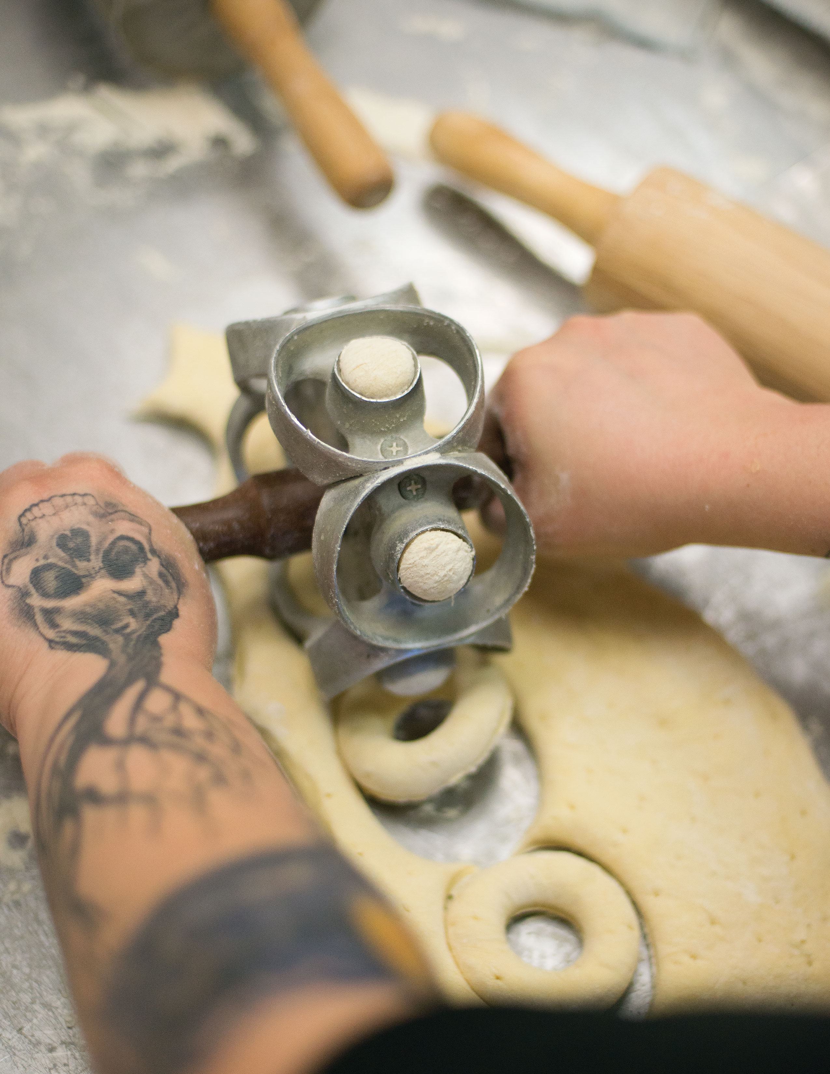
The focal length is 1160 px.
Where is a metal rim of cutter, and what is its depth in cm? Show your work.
Pixel: (391, 600)
Edge pixels: (316, 562), (535, 553)
Size in pixels = sqrt((535 - 316)**2 + (562 - 553)**2) = 219 px
True size ~ 8.3 cm
Distance from the camera = focal length * true size / size in pixels = 1160 * 8.3 / 219 = 44.0 cm
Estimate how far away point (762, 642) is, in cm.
56.5
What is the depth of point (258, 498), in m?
0.462
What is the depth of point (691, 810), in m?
0.483
